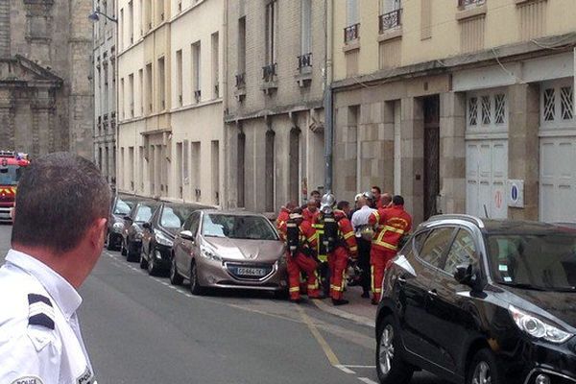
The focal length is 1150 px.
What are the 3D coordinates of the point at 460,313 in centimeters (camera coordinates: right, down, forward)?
(130, 91, 869)

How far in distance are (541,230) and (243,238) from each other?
420 inches

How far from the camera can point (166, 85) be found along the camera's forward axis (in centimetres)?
4478

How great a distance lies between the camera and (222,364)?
11383 mm

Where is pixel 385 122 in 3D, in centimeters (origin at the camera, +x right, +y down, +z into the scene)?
(191, -136, 2255)

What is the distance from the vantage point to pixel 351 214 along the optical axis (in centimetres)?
2027

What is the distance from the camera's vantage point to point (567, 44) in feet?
49.7

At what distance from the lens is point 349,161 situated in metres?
24.5

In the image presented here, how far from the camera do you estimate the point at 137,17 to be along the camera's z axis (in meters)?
51.2

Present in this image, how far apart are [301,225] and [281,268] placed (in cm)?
84

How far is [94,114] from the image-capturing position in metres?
68.1

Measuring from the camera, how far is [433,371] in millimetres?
9289

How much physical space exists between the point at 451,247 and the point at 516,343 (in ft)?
6.27

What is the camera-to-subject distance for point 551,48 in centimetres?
1557

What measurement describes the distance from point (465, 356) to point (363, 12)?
1563 centimetres

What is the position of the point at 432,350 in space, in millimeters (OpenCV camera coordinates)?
(1163, 1279, 9281)

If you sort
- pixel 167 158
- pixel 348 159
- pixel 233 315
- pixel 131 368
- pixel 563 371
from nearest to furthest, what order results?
1. pixel 563 371
2. pixel 131 368
3. pixel 233 315
4. pixel 348 159
5. pixel 167 158

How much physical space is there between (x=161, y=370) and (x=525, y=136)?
7.78 metres

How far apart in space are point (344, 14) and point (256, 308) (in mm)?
9308

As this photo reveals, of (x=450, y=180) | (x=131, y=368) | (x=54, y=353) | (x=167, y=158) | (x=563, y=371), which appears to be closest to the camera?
(x=54, y=353)

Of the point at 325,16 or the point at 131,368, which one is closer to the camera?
the point at 131,368

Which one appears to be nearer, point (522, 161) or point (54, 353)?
point (54, 353)
